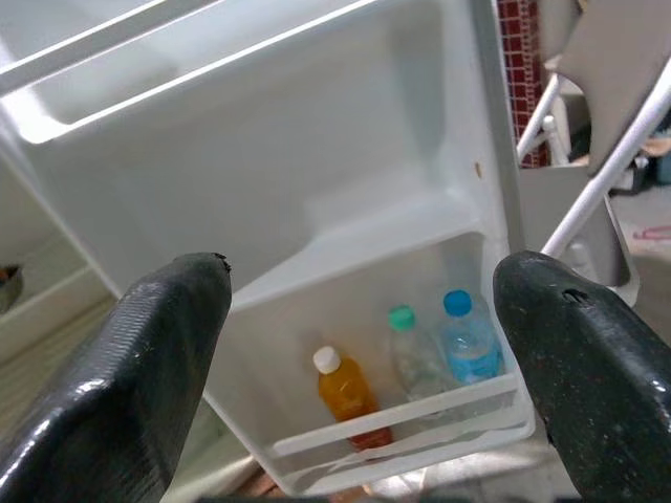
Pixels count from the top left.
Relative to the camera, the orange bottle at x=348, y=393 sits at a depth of 0.55 m.
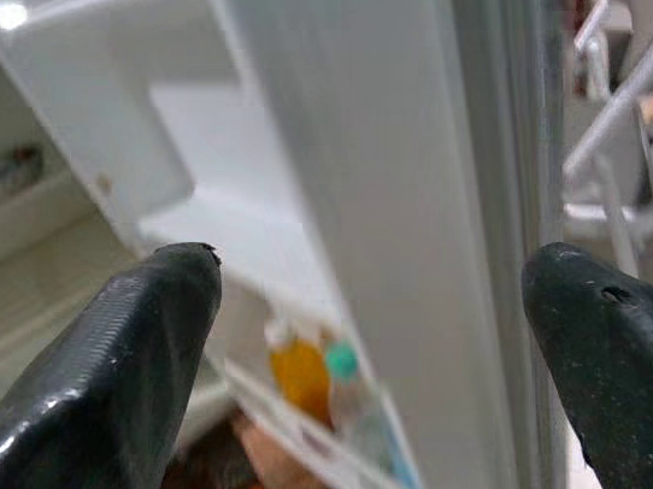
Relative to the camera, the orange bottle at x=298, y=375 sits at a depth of 0.54 m.
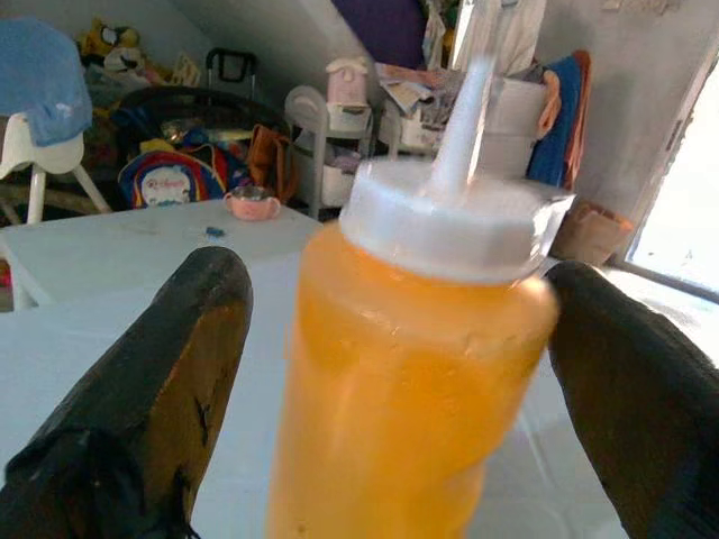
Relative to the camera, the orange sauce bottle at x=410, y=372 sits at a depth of 0.08 m.
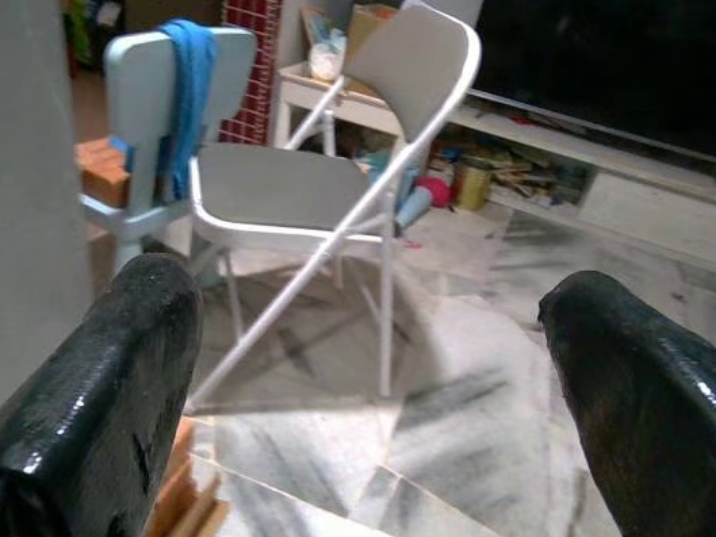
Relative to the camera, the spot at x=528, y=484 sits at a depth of 1.05 m.
